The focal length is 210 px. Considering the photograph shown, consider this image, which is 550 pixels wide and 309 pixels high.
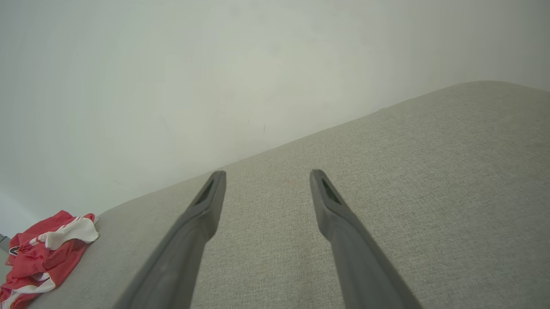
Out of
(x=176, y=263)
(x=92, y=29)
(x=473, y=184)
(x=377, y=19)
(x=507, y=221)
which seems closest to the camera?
(x=176, y=263)

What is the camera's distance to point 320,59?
50.8 centimetres

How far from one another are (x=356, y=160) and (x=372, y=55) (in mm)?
347

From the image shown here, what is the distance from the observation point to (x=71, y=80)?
0.572 m

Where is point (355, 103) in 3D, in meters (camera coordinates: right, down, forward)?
(0.213, -0.180, 0.554)

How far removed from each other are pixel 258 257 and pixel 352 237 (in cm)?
18.2

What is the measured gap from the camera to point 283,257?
0.722 feet

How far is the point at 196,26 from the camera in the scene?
490 millimetres

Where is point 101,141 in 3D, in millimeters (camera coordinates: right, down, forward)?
(-563, -94, 666)

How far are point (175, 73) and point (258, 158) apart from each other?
1.102 ft

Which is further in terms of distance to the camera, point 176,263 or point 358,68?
point 358,68

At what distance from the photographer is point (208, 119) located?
603mm

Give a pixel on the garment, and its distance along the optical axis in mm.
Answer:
(45, 250), 350 mm

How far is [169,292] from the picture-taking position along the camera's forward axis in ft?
0.189

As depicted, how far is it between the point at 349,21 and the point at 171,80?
1.517 feet

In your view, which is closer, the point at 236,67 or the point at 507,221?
the point at 507,221

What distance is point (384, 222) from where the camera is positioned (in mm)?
206

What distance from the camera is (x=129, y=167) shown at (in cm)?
70.8
